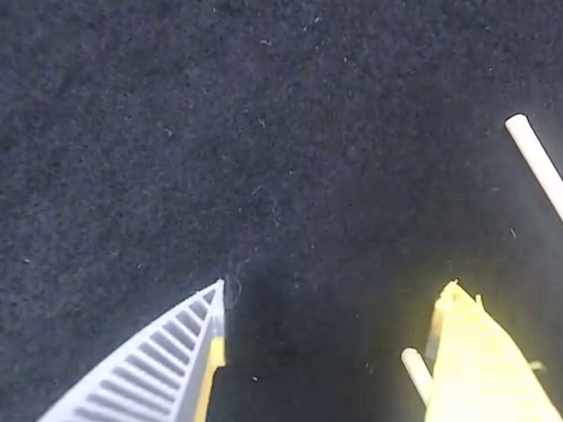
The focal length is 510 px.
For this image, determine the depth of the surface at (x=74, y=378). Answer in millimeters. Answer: About 138 mm.
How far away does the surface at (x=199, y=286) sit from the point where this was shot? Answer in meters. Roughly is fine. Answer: About 0.14 m.
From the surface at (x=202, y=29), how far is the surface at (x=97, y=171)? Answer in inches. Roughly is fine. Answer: About 2 in.
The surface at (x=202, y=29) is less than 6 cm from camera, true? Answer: No.
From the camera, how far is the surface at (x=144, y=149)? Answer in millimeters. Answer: About 142 mm.
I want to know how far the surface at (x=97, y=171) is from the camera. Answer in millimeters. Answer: About 139 mm.
